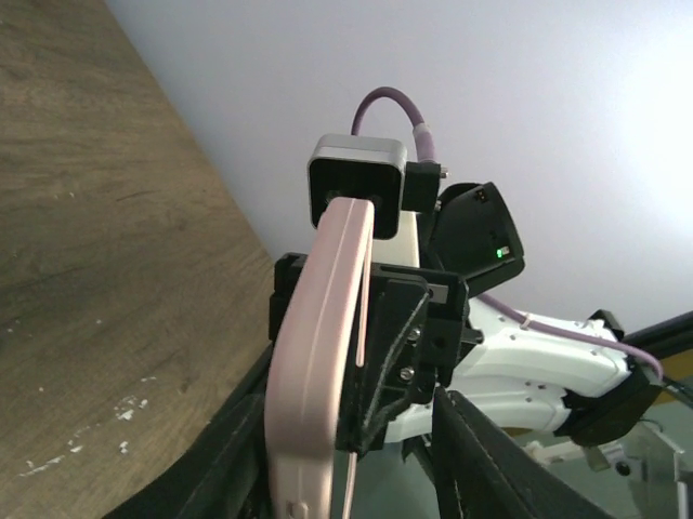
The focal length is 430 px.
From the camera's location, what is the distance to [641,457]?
0.77 metres

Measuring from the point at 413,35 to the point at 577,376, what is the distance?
516 millimetres

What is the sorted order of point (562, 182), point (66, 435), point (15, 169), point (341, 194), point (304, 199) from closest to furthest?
point (341, 194)
point (66, 435)
point (15, 169)
point (562, 182)
point (304, 199)

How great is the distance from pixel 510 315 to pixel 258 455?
33.8 centimetres

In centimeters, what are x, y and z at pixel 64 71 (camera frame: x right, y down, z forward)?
(-33.6, -22.5, 49.2)

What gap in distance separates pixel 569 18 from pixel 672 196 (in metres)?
0.30

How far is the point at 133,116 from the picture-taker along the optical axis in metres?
0.57

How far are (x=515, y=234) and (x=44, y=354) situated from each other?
358 mm

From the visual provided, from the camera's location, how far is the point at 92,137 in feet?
1.57

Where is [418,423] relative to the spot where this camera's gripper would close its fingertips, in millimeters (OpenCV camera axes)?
(68, 127, 331)

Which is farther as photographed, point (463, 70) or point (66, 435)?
point (463, 70)

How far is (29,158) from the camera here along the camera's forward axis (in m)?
0.40

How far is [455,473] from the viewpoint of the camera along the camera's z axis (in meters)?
0.08

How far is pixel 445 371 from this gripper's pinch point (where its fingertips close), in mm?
142

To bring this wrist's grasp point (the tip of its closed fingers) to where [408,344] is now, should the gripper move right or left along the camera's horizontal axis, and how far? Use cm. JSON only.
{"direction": "right", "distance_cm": 2.6}

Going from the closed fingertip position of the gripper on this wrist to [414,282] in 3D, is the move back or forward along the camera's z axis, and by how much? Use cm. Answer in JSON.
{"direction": "forward", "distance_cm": 10.5}

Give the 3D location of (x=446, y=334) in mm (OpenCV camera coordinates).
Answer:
(50, 37, 220)

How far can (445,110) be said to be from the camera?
2.120 feet

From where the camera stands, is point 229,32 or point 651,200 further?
point 229,32

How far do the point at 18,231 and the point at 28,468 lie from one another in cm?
19.0

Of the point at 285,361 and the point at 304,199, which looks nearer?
the point at 285,361

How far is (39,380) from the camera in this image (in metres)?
0.31

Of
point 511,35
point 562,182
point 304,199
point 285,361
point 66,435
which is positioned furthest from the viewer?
point 304,199

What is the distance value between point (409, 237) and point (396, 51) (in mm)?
516

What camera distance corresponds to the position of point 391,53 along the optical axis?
0.64 meters

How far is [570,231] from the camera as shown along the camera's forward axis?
0.66 metres

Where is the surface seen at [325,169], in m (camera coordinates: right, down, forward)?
(-0.011, -0.041, 0.185)
